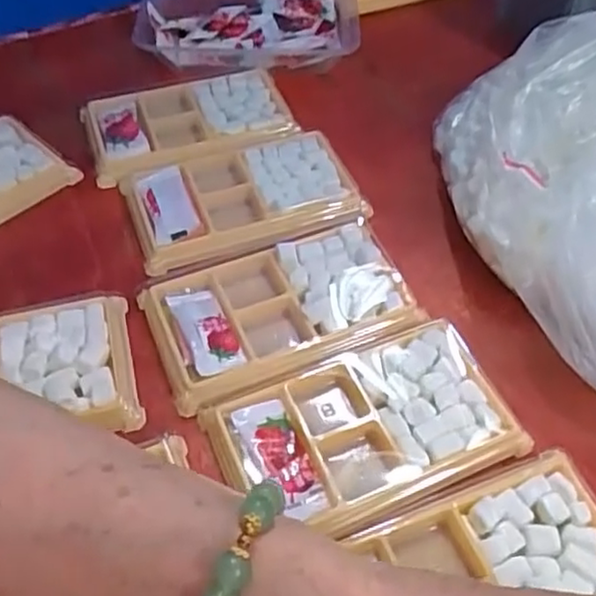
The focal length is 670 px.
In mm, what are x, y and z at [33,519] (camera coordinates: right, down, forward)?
(-77, 64, 197)

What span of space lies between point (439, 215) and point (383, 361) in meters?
0.120

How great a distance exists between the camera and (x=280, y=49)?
0.496 meters

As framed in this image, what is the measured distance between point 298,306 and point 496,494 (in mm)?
130

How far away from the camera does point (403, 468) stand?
31.0 cm

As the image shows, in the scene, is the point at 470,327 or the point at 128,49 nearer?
the point at 470,327

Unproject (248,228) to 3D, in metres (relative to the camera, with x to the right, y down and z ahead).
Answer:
(-0.029, -0.041, 0.395)

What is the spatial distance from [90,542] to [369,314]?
19.8 centimetres

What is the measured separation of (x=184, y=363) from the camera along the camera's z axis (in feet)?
1.112

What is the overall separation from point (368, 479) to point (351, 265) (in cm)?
12.2

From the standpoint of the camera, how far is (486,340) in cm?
36.6

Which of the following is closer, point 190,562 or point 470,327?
point 190,562

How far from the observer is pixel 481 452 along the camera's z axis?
312mm

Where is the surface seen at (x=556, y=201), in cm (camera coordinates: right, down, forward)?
(13.3, -5.0, 34.7)

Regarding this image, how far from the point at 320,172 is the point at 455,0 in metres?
0.279

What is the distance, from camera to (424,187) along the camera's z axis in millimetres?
426

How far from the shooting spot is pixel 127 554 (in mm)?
190

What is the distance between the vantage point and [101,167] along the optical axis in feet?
1.393

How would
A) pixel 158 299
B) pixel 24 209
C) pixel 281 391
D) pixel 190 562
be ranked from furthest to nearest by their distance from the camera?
pixel 24 209, pixel 158 299, pixel 281 391, pixel 190 562

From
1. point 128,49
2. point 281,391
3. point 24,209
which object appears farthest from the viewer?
point 128,49

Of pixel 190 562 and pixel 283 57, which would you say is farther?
pixel 283 57

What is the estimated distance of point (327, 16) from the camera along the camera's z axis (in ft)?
1.758

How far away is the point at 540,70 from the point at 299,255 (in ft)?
0.559
